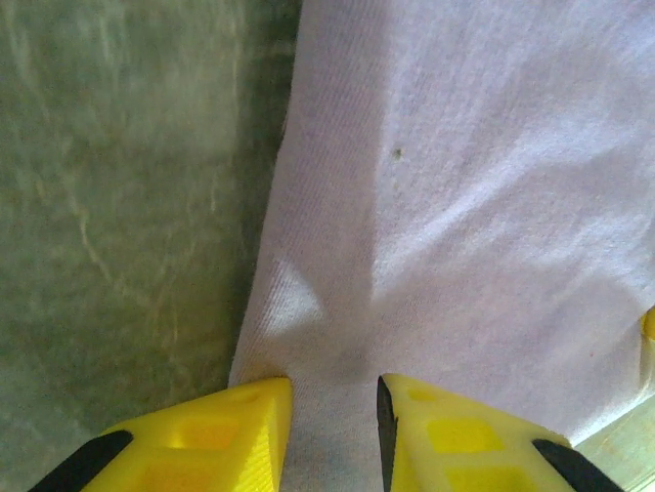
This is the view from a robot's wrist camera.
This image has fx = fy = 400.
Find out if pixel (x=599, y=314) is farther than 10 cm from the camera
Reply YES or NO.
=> YES
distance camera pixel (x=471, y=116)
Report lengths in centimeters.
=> 8 cm
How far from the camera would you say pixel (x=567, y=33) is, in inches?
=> 3 in
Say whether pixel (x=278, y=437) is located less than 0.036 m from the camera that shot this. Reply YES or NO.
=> NO
